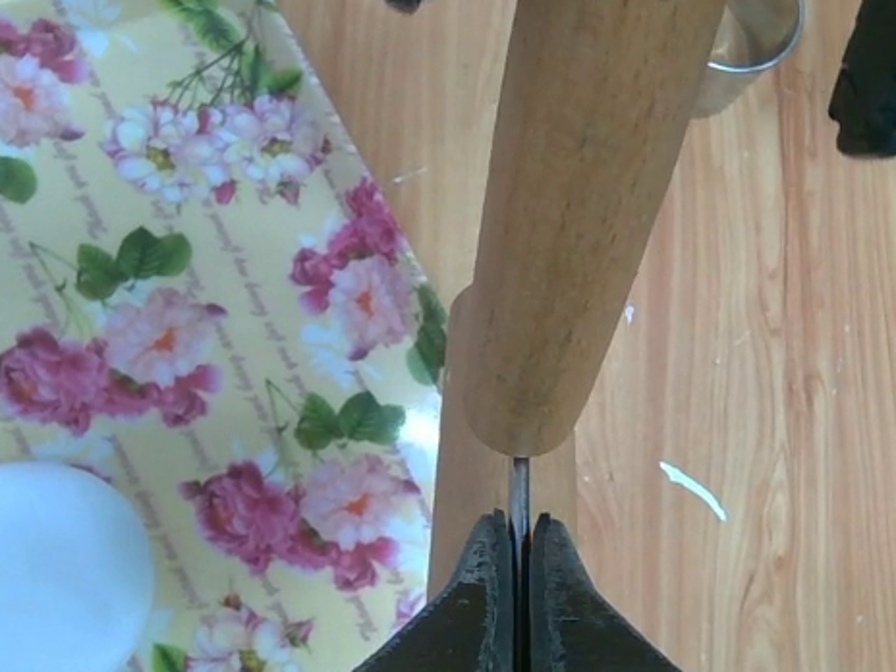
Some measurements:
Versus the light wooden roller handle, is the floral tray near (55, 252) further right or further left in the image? left
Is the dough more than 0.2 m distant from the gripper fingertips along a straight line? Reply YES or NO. NO
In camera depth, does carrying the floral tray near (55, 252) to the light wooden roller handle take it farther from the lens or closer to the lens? closer
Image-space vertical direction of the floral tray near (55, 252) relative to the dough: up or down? up
